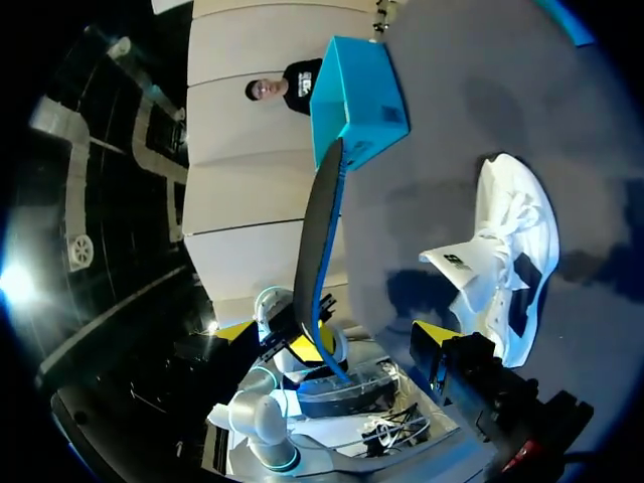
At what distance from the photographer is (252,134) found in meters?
1.572

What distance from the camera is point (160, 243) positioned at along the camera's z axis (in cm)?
419.2

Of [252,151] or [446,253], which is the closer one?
[446,253]

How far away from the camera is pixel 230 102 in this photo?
4.488 ft

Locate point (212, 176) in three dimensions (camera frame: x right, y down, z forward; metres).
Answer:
(-1.065, -0.618, 1.541)

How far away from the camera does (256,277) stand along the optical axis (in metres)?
1.817

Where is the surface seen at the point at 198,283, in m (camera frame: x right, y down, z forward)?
(-3.965, 1.027, 5.155)

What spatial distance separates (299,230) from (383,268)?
1.178m

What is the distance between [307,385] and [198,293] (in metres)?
4.827

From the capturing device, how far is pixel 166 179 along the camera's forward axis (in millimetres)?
4088

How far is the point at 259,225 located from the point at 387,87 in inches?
55.56

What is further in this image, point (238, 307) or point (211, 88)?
point (238, 307)

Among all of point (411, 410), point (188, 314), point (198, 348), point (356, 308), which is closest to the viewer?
point (198, 348)

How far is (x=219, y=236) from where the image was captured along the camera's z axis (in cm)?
150.8

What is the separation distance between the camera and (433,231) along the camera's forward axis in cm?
38.8

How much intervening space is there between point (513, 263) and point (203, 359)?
0.821ft

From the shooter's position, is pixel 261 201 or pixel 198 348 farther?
pixel 261 201

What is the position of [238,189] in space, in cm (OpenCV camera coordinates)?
(-79.6, -47.9, 157.0)

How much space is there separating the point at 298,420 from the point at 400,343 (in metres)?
2.784

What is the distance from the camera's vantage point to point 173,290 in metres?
4.693

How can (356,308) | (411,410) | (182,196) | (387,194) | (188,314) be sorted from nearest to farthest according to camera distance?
(387,194) → (356,308) → (411,410) → (182,196) → (188,314)

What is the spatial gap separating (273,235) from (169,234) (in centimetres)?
502.4

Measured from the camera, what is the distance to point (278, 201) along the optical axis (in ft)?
5.356
